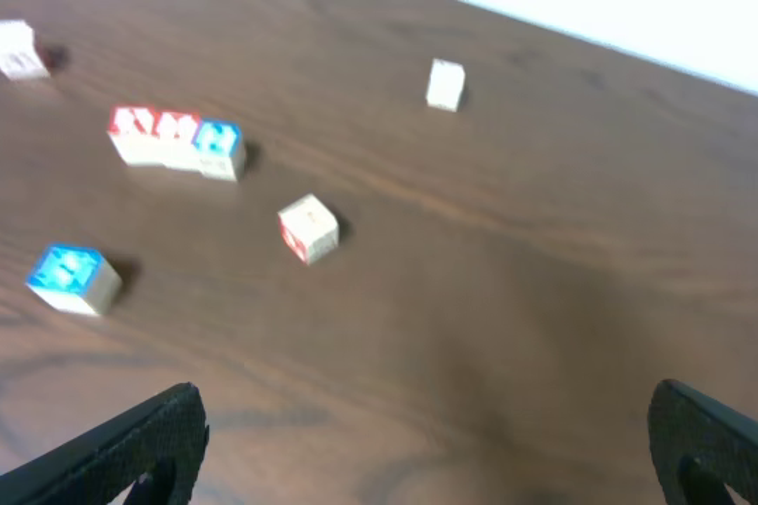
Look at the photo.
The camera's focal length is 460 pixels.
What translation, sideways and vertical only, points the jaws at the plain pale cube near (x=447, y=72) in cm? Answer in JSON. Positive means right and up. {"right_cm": 2.4, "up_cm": 4.5}
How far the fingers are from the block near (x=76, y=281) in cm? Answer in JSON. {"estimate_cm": 27.8}
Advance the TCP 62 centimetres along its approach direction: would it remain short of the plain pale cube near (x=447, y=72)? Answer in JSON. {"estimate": false}
